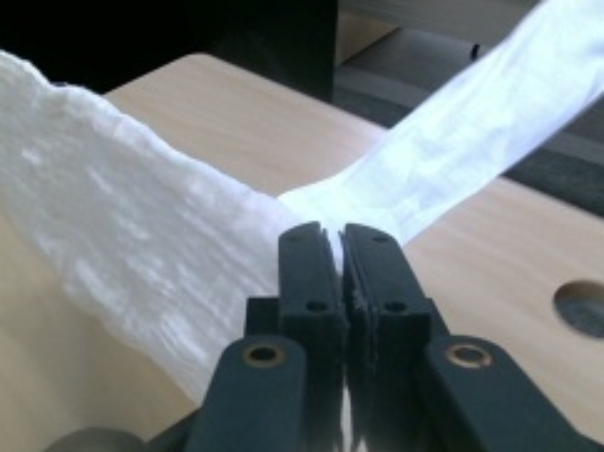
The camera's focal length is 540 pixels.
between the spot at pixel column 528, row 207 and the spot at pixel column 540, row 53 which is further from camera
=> the spot at pixel column 528, row 207
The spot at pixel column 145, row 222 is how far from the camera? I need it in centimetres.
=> 18 cm
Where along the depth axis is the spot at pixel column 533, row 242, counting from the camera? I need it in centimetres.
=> 40 cm
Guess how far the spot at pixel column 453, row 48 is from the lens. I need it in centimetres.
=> 201 cm
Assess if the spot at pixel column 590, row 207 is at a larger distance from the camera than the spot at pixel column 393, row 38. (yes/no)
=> no
